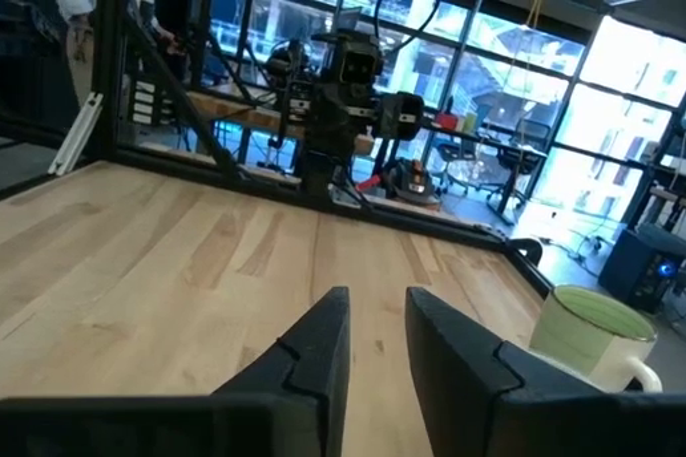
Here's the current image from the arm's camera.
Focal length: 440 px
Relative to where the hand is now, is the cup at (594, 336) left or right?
Right.
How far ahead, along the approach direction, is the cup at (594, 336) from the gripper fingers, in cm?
19.7 cm.
